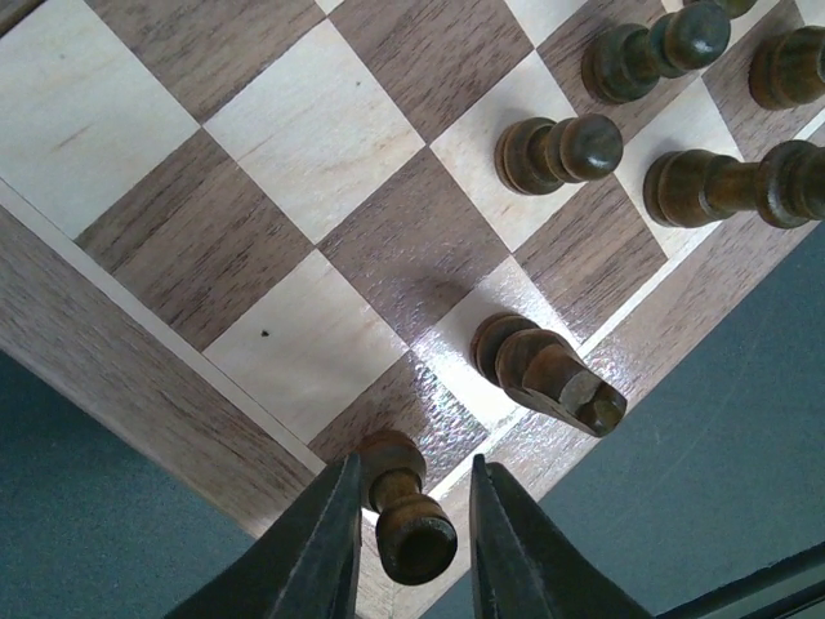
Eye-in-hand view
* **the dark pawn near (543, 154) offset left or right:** right 2.3 cm
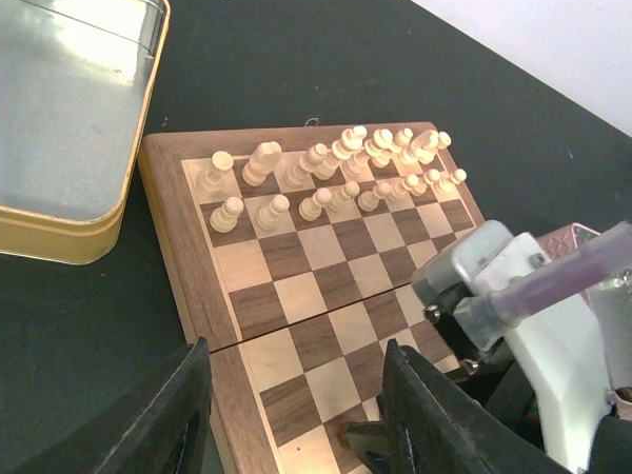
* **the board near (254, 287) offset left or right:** left 2.8 cm
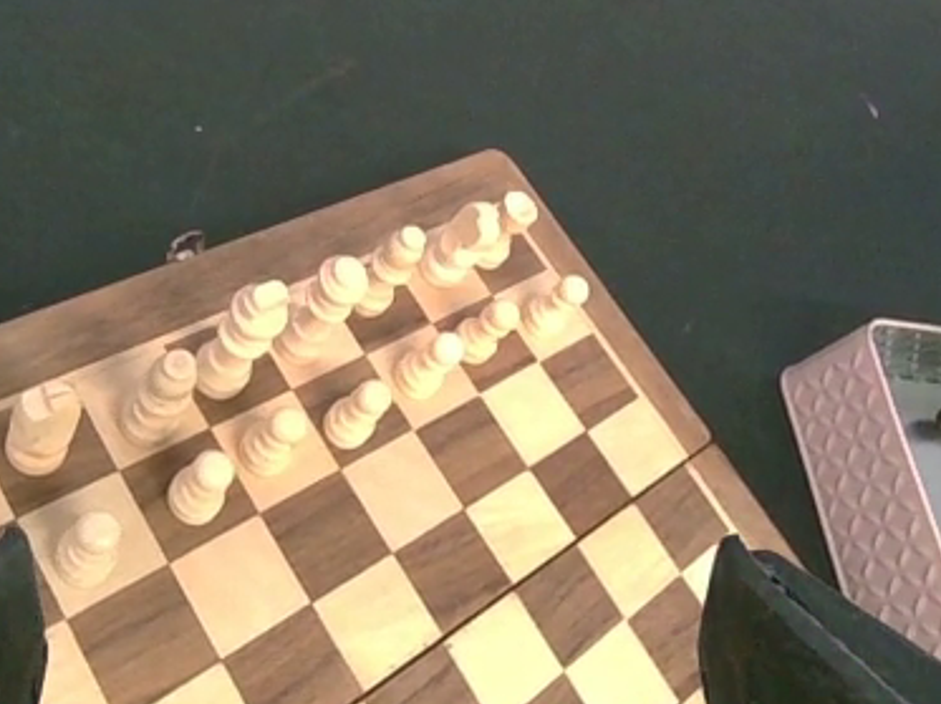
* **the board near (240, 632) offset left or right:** left 3.8 cm
